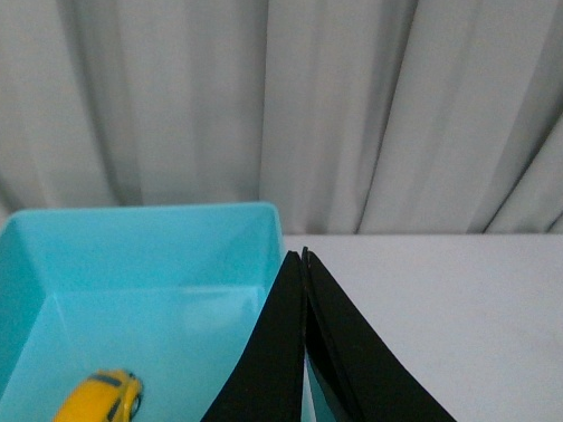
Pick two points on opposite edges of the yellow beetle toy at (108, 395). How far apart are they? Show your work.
True size: about 5.6 cm
Edge pixels: (68, 395), (141, 395)
Apparent size = 141 - 68 = 73 px
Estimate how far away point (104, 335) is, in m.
0.407
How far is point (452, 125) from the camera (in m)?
0.424
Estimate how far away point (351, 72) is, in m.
0.401
